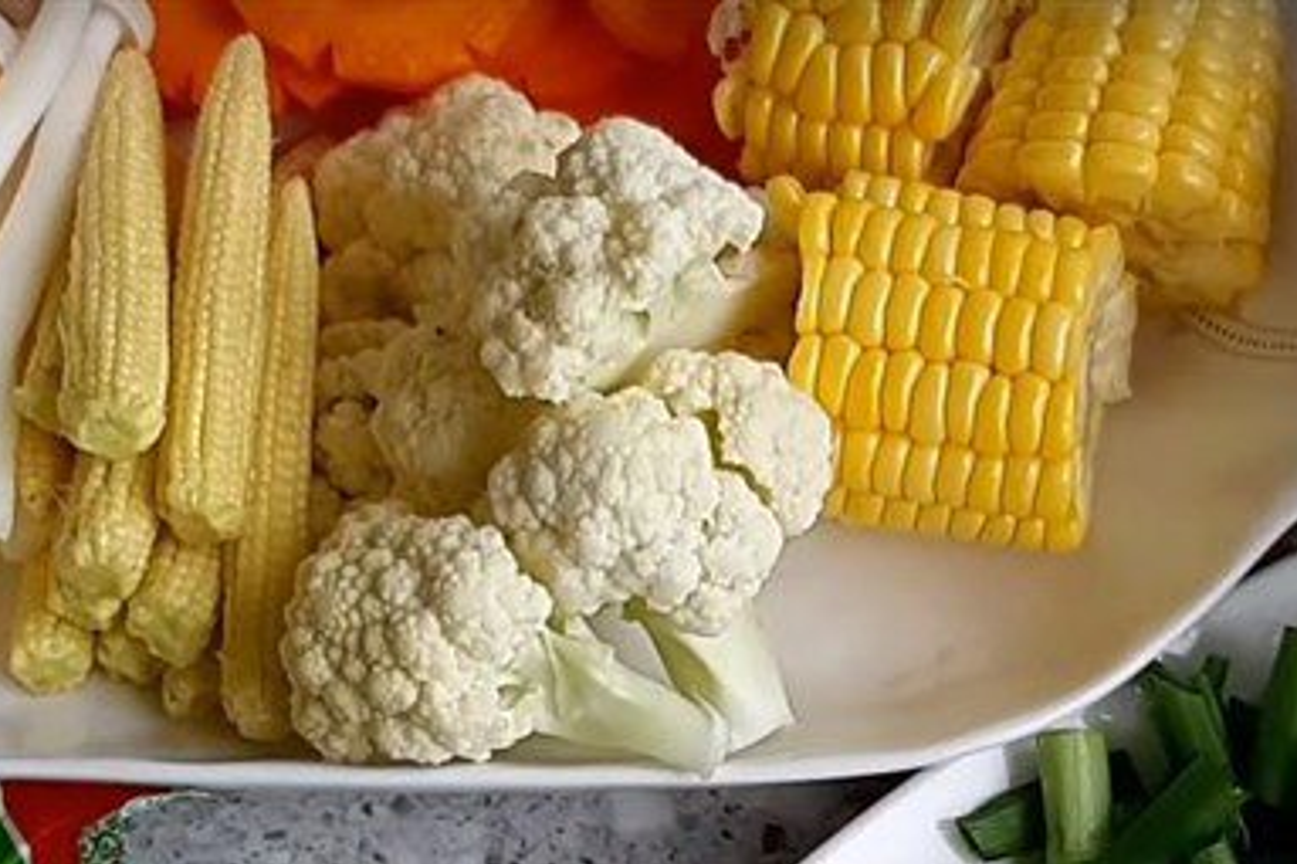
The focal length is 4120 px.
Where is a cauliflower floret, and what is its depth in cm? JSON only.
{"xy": [458, 655], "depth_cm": 62.6}
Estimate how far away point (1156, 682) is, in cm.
66.3
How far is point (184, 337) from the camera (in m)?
0.638
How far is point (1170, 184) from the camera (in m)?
0.660
